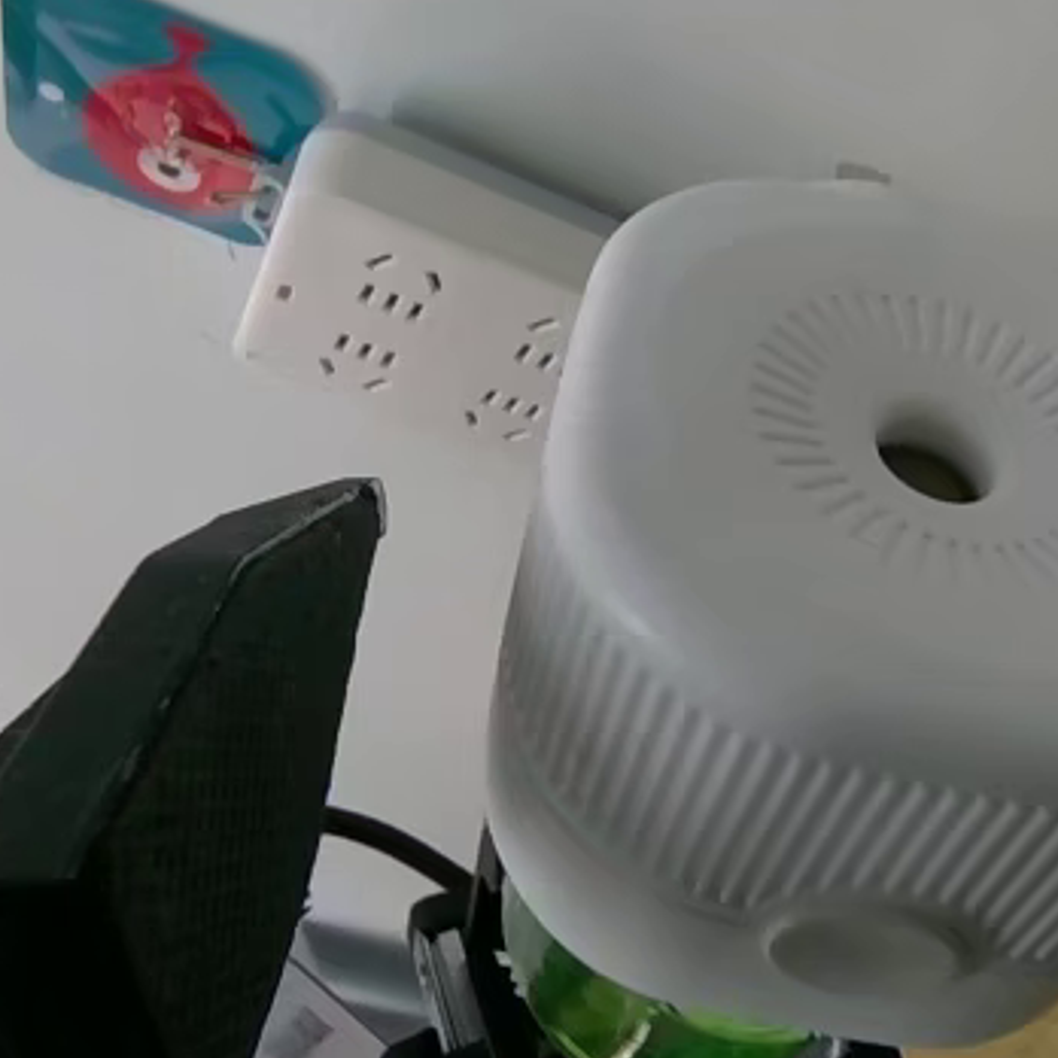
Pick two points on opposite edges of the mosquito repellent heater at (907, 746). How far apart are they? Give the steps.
Actual size ≈ 6.3 cm
Edge pixels: (842, 1036), (1022, 244)
Size in the image = √((1022 - 842)² + (1036 - 244)²) = 812 px
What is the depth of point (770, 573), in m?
0.071
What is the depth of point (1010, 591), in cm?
7.5
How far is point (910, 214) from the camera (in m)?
0.102
